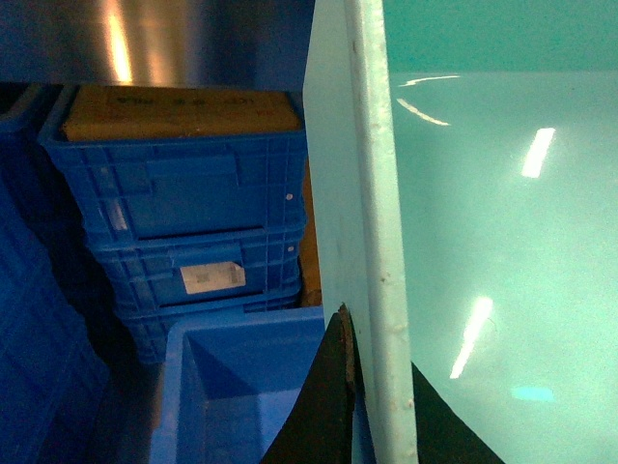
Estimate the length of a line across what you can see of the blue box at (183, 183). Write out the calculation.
Actual size ≈ 31.2 cm
Edges: (52, 159), (302, 206)
Apparent size = √((302 - 52)² + (206 - 159)²) = 254 px
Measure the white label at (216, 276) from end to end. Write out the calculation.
Actual size ≈ 9.4 cm
Edges: (184, 281), (244, 273)
Apparent size = √((244 - 184)² + (281 - 273)²) = 61 px
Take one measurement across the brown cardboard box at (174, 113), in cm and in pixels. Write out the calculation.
Actual size ≈ 28.0 cm
Edges: (70, 113), (294, 113)
Apparent size = 294 - 70 = 224 px
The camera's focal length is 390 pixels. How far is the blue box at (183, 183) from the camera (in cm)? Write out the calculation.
Depth = focal length · actual size / apparent size = 390 · 31.2 / 254 = 47.9 cm
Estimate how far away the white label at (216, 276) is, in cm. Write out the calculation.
Depth = focal length · actual size / apparent size = 390 · 9.4 / 61 = 60.1 cm
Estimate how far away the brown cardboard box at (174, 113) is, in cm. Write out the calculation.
Depth = focal length · actual size / apparent size = 390 · 28.0 / 224 = 48.8 cm
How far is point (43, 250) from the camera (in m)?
0.521
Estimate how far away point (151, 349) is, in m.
0.699
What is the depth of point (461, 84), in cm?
16.2
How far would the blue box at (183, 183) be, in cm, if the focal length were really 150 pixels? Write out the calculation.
Depth = focal length · actual size / apparent size = 150 · 31.2 / 254 = 18.4 cm
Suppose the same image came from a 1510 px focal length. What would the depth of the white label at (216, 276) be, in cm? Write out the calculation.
Depth = focal length · actual size / apparent size = 1510 · 9.4 / 61 = 232.7 cm
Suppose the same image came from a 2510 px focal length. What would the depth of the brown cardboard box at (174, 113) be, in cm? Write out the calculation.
Depth = focal length · actual size / apparent size = 2510 · 28.0 / 224 = 313.8 cm
